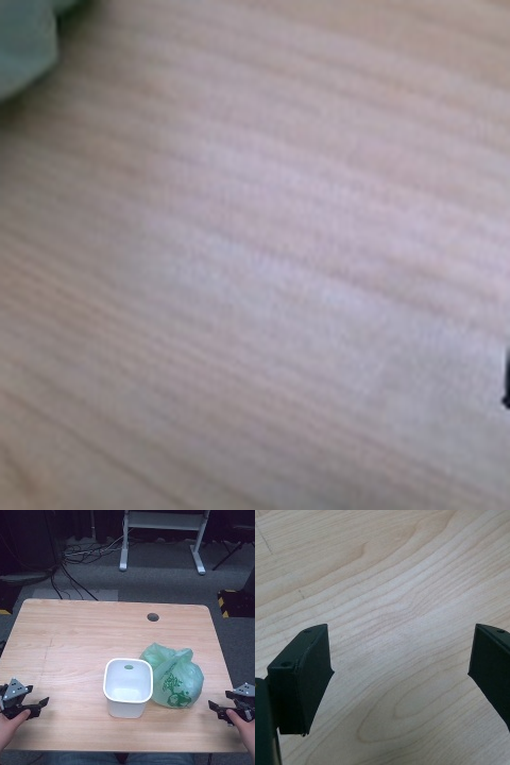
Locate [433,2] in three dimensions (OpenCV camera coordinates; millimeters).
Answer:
(37, -54, 177)

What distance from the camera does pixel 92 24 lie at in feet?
0.556

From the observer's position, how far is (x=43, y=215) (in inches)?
5.83

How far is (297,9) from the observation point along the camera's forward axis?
17.4 centimetres

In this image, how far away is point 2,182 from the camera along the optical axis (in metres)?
0.151

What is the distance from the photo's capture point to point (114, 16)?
0.170m

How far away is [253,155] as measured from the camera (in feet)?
0.515

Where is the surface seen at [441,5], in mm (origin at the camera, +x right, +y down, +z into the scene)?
(39, -53, 176)

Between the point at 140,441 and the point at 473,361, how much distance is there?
5.7cm

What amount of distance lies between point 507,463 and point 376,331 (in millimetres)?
28

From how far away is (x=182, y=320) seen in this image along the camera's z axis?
14.1cm

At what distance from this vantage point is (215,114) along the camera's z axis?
16.1 centimetres

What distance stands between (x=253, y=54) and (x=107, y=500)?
0.092 m

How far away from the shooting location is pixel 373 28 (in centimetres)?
17.3

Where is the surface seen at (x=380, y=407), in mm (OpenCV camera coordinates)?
(20, 24, 137)

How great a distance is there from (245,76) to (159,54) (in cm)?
1.9

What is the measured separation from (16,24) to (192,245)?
5.0 cm
